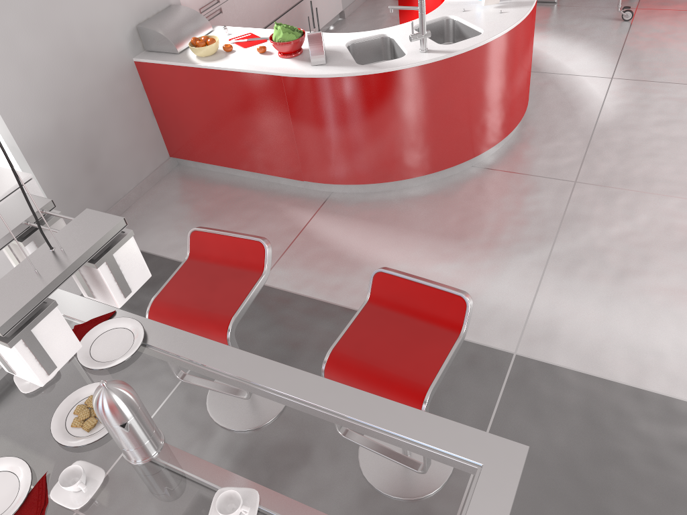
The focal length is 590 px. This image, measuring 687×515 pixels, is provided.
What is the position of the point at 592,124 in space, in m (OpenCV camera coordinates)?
(1.81, -0.97, 4.33)

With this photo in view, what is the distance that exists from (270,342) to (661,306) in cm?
201

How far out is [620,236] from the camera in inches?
135

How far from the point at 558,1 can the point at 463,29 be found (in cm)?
292

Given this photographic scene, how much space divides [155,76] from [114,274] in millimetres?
3320

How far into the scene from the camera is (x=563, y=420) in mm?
2600

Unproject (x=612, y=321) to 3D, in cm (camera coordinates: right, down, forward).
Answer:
(134, 32, 297)

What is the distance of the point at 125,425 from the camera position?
1598 mm

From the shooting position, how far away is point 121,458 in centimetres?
158

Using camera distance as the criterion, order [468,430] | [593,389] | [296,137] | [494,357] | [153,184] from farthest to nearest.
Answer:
[153,184], [296,137], [494,357], [593,389], [468,430]

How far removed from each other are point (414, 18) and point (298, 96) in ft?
5.85

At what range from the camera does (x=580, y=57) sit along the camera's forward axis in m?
5.14

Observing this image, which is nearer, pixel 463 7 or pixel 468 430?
pixel 468 430

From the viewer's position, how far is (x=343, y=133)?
3.73 meters

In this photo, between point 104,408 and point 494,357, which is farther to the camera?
point 494,357

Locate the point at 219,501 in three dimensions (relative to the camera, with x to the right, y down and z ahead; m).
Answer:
(-0.29, 0.58, 1.41)

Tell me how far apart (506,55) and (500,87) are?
0.65 ft

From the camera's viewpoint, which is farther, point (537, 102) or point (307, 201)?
point (537, 102)

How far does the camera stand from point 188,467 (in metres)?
1.54

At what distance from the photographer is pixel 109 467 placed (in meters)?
1.57

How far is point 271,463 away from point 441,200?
267 cm

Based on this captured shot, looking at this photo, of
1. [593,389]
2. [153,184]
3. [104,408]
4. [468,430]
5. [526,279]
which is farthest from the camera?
[153,184]

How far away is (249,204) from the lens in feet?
13.5
